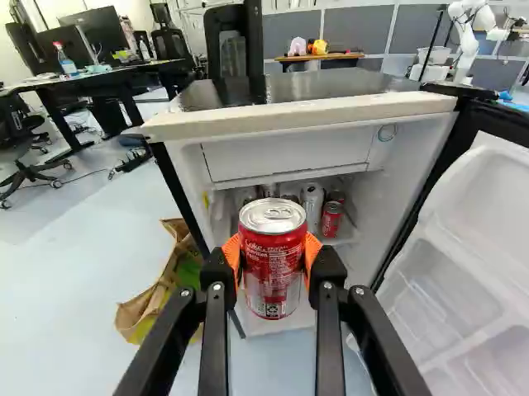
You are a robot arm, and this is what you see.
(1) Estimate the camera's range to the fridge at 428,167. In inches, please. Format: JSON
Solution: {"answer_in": 13.5}
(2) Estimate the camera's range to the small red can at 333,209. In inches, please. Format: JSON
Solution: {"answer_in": 21.6}
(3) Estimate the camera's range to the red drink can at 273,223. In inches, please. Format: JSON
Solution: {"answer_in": 5.9}
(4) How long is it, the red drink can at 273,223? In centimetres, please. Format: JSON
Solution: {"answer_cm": 11.1}
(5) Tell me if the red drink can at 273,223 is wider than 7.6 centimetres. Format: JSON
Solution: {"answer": false}
